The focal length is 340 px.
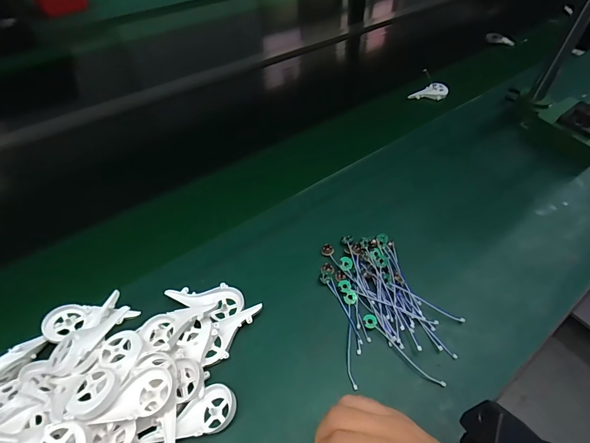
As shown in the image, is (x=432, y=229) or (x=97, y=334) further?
(x=432, y=229)

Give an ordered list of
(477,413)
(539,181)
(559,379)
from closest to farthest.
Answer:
1. (477,413)
2. (539,181)
3. (559,379)

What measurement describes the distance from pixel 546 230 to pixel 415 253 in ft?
0.698

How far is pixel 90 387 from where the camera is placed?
1.148 ft

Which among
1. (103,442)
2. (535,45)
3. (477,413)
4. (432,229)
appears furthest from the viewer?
(535,45)

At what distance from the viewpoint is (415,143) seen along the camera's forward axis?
677mm

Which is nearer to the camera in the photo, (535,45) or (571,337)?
(535,45)

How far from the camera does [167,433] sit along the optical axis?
0.353 m

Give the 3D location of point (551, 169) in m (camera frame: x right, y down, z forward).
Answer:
(0.472, -0.096, 0.589)

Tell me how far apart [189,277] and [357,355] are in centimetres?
24.0

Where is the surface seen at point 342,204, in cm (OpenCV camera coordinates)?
(8.3, -3.0, 58.6)

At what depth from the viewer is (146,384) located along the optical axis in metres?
0.363

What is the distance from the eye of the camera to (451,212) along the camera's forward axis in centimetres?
53.4

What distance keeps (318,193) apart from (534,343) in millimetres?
381

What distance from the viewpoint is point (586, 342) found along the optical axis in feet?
3.522

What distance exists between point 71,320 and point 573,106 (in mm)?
913

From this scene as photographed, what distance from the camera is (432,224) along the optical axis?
528 millimetres

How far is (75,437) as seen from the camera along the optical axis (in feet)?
1.056

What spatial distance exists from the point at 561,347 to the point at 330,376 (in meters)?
1.134

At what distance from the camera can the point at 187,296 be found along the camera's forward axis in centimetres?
44.5

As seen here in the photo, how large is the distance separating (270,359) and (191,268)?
0.550 feet

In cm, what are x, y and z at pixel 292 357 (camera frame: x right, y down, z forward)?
(-0.1, 16.0, 40.6)

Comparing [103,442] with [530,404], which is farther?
[530,404]
